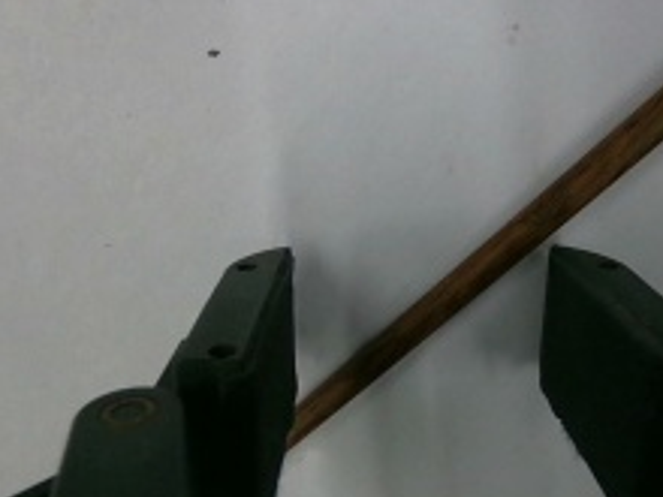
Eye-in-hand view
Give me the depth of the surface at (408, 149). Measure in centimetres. Maybe 10.4 centimetres.
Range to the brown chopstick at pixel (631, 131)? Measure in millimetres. Maybe 96 millimetres.
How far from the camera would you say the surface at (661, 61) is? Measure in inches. Somewhere near 3.7 inches.
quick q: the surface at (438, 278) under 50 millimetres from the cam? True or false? False
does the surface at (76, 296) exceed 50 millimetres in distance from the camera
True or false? True
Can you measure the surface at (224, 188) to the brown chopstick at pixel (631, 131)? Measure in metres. Somewhere around 0.065 metres.
